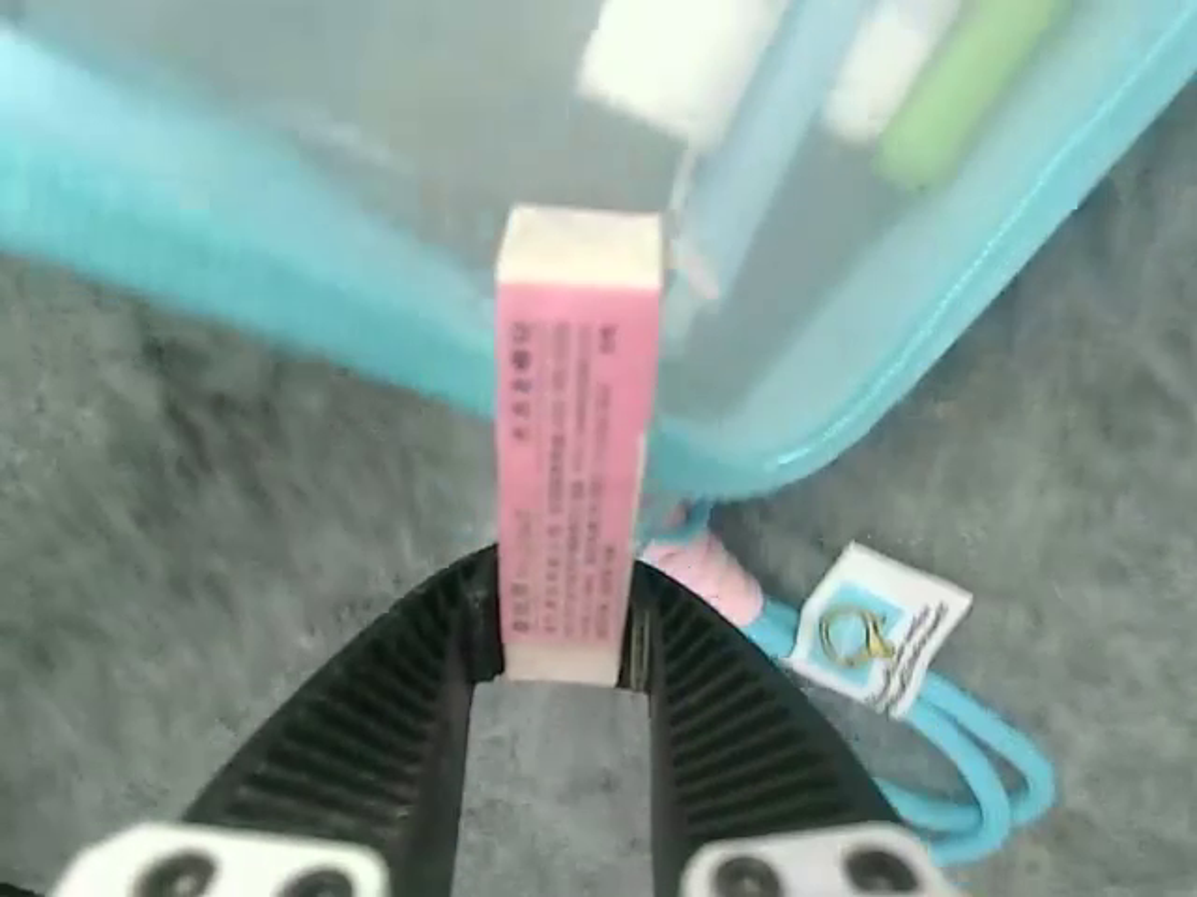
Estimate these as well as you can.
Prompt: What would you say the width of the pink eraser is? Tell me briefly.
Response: The pink eraser has a width of 16 mm.

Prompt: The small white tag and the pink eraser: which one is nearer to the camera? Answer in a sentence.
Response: In this photo, of the small white tag and the pink eraser, the one closer to the camera is the pink eraser.

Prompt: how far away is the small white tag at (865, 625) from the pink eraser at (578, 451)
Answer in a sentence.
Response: The actual distance between the pink eraser and the small white tag is close to 98 mm.

